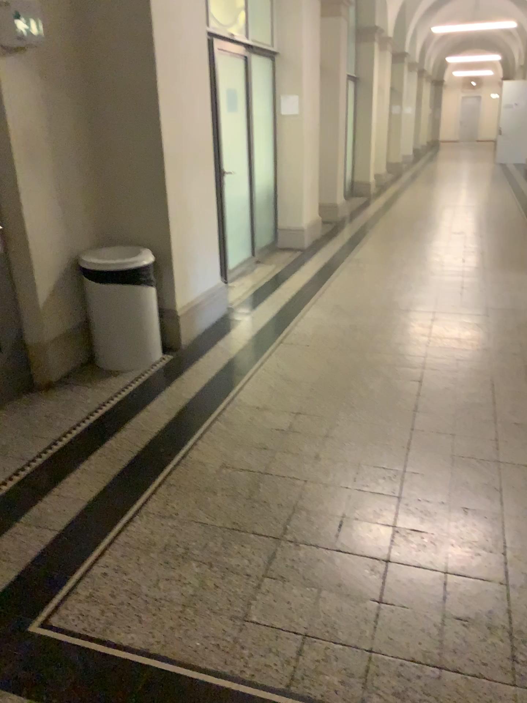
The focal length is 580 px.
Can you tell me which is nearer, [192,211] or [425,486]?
[425,486]

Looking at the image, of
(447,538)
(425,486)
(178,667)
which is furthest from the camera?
(425,486)

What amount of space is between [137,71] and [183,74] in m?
0.42

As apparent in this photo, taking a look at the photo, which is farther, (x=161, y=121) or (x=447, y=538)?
(x=161, y=121)

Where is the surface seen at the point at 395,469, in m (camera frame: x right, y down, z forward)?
(0.60, 0.57, 2.64)

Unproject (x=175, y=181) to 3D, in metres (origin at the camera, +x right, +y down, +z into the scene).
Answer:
(-0.59, -1.10, 3.96)

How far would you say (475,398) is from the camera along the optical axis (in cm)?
327

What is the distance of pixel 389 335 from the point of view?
423cm

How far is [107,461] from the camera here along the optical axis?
2760 millimetres

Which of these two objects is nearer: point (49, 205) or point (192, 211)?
point (49, 205)

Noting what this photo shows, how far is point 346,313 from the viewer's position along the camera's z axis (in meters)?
4.72

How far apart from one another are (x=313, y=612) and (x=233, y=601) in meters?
0.27

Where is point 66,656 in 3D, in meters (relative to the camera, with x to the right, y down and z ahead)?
(-0.59, 0.94, 1.75)

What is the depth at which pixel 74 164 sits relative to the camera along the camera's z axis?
143 inches

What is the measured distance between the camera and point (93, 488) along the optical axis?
255 cm

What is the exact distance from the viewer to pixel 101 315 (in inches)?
145

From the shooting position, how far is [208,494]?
2506mm

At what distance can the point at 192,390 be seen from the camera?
3.47m

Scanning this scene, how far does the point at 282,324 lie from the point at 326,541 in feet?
8.15

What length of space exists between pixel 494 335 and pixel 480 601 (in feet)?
8.53

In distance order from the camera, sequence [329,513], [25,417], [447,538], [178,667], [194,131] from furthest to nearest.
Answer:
[194,131]
[25,417]
[329,513]
[447,538]
[178,667]

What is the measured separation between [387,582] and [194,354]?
232 cm

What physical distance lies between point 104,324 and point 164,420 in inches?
36.1
